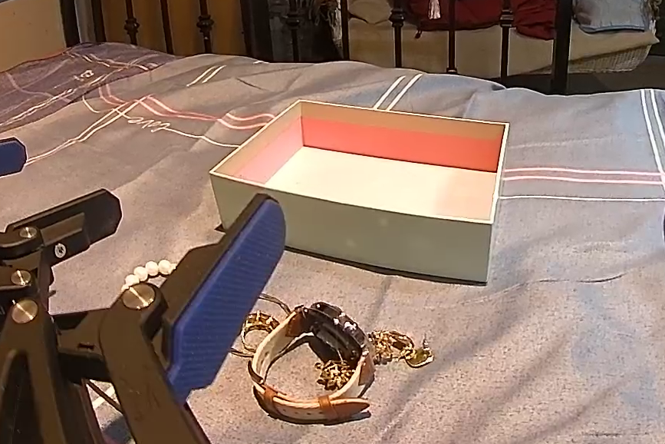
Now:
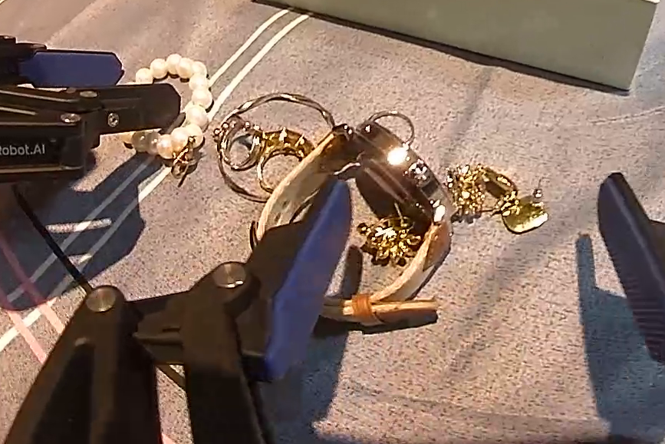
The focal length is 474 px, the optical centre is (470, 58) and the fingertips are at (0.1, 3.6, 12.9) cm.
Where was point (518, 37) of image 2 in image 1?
[408, 255]
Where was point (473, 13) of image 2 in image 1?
[376, 241]
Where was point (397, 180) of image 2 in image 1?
[337, 332]
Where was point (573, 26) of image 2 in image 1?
[441, 245]
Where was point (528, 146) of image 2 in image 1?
[419, 320]
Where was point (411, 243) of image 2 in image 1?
[349, 374]
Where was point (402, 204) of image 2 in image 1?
[341, 351]
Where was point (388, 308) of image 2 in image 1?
[339, 401]
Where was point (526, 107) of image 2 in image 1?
[416, 298]
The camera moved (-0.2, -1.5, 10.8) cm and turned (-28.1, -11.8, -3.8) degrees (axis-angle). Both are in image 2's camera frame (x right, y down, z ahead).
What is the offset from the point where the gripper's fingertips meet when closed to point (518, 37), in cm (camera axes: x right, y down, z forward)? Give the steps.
Same point in image 1: (408, 255)
Lens distortion: too large to triangulate
Depth by eye ≈ 19.5 cm
Right of the camera = (x - centre x) · depth / focal length = (518 - 470) · 19.5 / 474 = 2.0 cm
Down from the camera = (y - centre y) · depth / focal length = (37 - 58) · 19.5 / 474 = -0.9 cm
Offset = (right, down, depth) - fingertips = (2.0, -0.9, 19.5) - (0.1, 3.6, 12.9) = (1.9, -4.5, 6.6) cm
Between the fingers? no
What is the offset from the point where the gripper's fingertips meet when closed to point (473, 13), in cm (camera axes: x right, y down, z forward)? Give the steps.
Same point in image 1: (376, 241)
Lens distortion: too large to triangulate
Depth by eye ≈ 19.5 cm
Right of the camera = (x - centre x) · depth / focal length = (473 - 470) · 19.5 / 474 = 0.1 cm
Down from the camera = (y - centre y) · depth / focal length = (13 - 58) · 19.5 / 474 = -1.9 cm
Offset = (right, down, depth) - fingertips = (0.1, -1.9, 19.5) - (0.1, 3.6, 12.9) = (0.0, -5.5, 6.6) cm
Between the fingers? no
